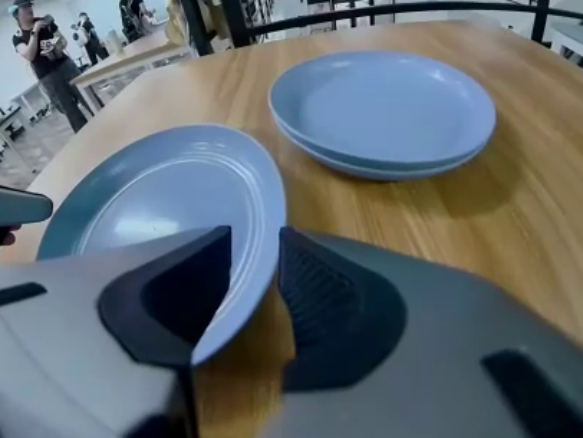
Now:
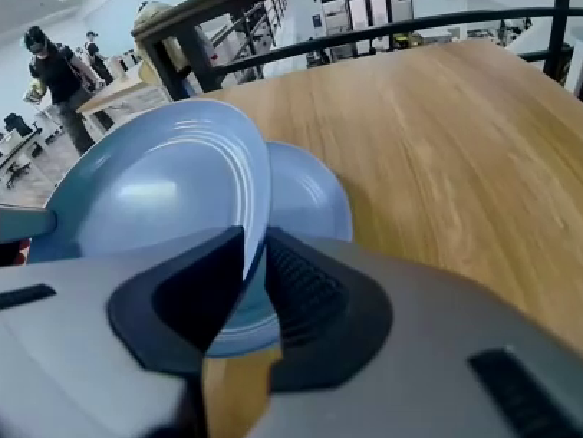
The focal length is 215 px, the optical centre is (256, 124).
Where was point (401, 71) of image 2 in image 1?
[431, 31]
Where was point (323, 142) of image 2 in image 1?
hidden
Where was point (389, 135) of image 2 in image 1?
[445, 60]
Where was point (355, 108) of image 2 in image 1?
[410, 47]
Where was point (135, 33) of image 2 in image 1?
out of view
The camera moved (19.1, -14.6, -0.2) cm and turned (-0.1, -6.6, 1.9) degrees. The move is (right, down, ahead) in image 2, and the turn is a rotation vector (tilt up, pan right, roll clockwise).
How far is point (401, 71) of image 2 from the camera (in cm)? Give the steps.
In image 1: (431, 31)
Lens distortion: too large to triangulate
Depth by eye ≈ 38.7 cm
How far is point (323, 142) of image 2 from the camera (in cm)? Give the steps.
In image 1: hidden, so can't triangulate
Depth by eye ≈ 30.8 cm
